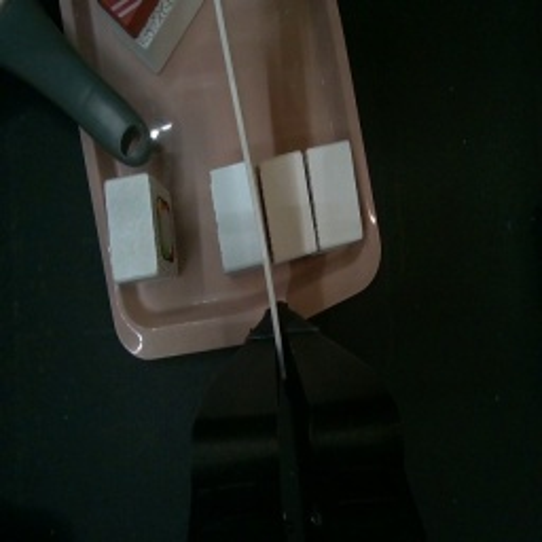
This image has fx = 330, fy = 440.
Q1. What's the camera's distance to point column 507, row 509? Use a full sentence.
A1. Point column 507, row 509 sits 7.8 inches from the camera.

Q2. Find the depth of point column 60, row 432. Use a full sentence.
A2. As far as I can tell, point column 60, row 432 is 7.6 inches from the camera.

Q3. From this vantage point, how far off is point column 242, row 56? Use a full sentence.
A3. Seen from the camera, point column 242, row 56 lies at a depth of 7.8 inches.

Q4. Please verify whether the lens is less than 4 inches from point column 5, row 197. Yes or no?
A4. No

